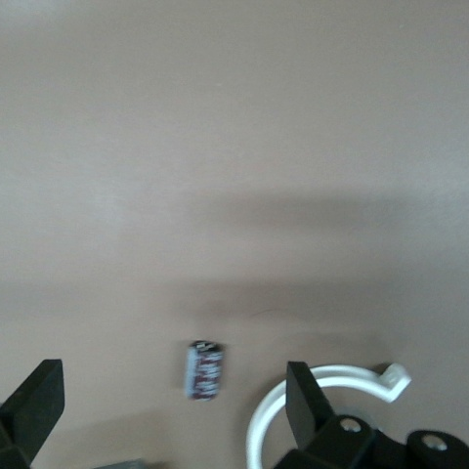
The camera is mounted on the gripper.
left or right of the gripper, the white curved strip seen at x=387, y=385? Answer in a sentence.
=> For alignment with the white curved strip seen at x=387, y=385, the direction of travel is right.
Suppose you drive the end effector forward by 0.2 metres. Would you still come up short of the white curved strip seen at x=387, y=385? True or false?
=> False.
